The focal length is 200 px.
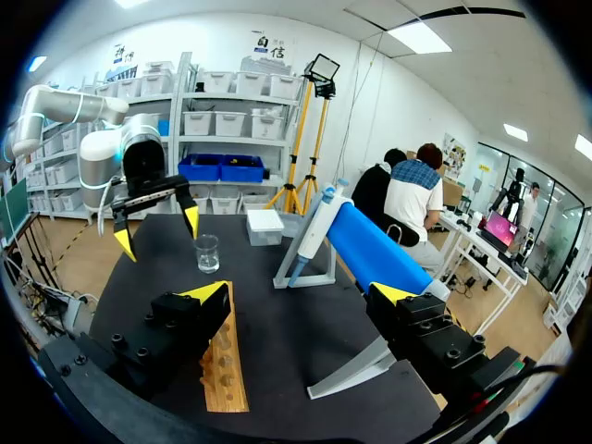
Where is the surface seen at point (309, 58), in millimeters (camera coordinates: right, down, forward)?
(114, -1957, 1830)

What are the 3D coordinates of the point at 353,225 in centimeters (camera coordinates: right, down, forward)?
(7.7, 1.2, 27.4)

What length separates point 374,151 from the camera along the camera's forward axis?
269.5 centimetres

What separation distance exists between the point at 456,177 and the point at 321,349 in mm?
4938

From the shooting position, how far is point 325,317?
401 millimetres

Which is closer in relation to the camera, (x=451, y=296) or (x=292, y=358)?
(x=292, y=358)

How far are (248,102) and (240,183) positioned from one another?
3.074 ft

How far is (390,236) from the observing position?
1139mm

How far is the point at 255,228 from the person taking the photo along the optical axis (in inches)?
22.86

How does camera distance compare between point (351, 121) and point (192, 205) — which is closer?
point (192, 205)

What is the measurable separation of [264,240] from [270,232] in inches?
1.27

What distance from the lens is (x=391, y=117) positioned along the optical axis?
2502 mm

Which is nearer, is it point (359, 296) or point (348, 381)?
point (348, 381)

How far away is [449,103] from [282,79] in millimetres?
3624

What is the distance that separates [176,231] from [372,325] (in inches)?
26.08

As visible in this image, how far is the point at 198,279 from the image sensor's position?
428 mm

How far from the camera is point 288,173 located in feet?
7.098

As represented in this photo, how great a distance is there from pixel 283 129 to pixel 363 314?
1.876m

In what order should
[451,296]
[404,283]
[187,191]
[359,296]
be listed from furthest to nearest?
[451,296] > [359,296] > [187,191] > [404,283]

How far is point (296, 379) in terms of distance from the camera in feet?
0.845

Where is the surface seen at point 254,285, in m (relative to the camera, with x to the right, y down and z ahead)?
(-0.113, 0.170, 0.458)

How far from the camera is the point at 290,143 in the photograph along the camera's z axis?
1820mm

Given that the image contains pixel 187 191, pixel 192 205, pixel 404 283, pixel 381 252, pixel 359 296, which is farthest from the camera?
pixel 359 296
